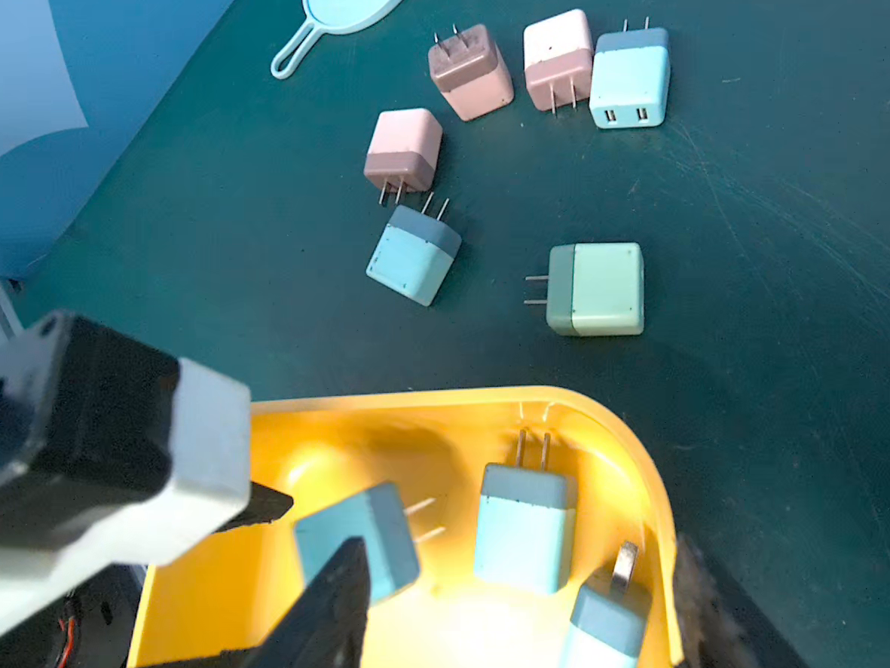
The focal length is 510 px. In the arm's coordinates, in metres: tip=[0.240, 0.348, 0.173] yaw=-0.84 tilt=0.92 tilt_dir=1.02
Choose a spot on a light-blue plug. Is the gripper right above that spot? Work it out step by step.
Light-blue plug: at (632, 55)
Going straight down, the gripper lands at: (623, 547)
Gap right in the image: about 0.025 m
Gap up in the image: about 0.233 m
Image right, in the arm's axes = (cos(yaw), sin(yaw)) = (cos(-0.84), sin(-0.84)) = (0.667, -0.745)
Image up, in the arm's axes = (-sin(yaw), cos(yaw)) = (0.745, 0.667)
Move = gap right * image right + gap up * image up = 0.025 * (0.667, -0.745) + 0.233 * (0.745, 0.667) = (0.190, 0.137) m
Target = tip + move = (0.240, 0.348) + (0.190, 0.137) = (0.430, 0.485) m
Length of the move = sqrt(0.190^2 + 0.137^2) = 0.234 m
Lined up (within 0.02 m)? 0.234 >= 0.02, so no
